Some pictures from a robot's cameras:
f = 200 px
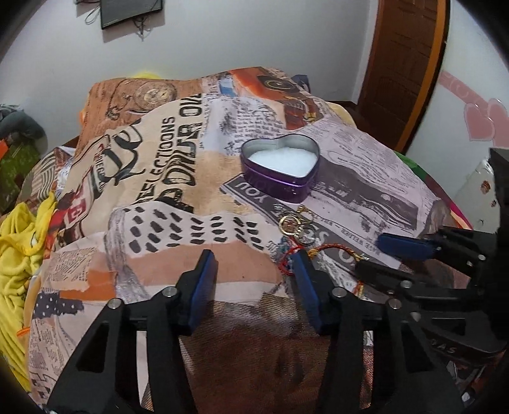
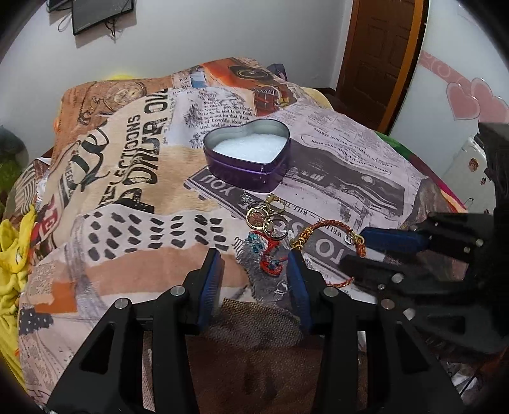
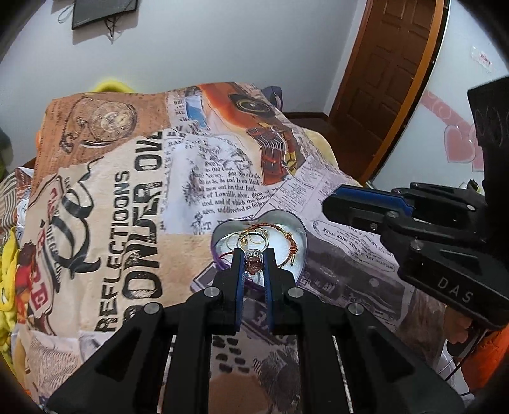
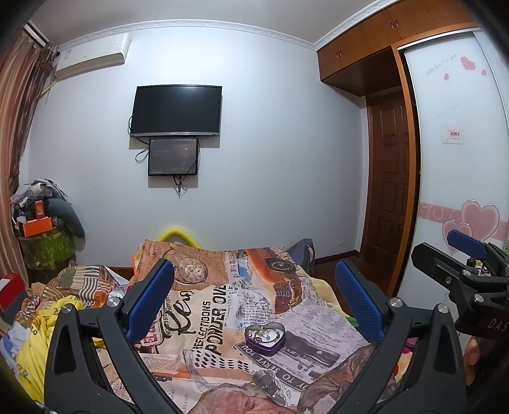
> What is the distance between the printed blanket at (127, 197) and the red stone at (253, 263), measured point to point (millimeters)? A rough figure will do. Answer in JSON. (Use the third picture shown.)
{"estimate_mm": 189}
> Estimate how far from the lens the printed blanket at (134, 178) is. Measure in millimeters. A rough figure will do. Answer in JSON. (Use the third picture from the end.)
{"estimate_mm": 165}
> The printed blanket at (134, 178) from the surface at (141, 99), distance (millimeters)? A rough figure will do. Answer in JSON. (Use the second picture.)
{"estimate_mm": 211}
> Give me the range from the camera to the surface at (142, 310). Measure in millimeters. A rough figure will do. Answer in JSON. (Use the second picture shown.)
{"estimate_mm": 64}
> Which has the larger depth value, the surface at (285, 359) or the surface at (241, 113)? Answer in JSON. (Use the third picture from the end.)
{"estimate": "surface at (241, 113)"}
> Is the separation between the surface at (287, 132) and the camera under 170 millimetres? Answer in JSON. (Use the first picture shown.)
{"estimate": false}
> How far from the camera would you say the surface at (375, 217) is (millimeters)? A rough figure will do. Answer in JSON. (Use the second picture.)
{"estimate_mm": 159}
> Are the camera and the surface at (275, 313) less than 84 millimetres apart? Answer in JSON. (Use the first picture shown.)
{"estimate": false}
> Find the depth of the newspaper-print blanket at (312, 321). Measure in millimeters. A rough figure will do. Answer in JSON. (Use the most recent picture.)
{"estimate_mm": 461}
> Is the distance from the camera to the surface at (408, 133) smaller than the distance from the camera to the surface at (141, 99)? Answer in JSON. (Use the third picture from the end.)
{"estimate": false}
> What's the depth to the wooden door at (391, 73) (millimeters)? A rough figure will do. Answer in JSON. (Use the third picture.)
{"estimate_mm": 1102}
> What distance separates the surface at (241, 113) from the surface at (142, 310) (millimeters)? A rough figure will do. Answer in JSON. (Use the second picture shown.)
{"estimate_mm": 302}
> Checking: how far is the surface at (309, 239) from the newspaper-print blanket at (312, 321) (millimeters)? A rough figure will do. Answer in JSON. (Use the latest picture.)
{"estimate_mm": 1282}
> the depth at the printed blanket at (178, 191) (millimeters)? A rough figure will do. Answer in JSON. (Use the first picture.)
{"estimate_mm": 180}
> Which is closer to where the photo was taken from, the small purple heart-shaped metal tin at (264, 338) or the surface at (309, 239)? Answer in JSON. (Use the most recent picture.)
{"estimate": "small purple heart-shaped metal tin at (264, 338)"}
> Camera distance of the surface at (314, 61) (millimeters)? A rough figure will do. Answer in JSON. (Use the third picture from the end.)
{"estimate_mm": 1479}
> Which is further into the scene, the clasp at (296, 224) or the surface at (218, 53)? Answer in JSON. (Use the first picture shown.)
{"estimate": "surface at (218, 53)"}
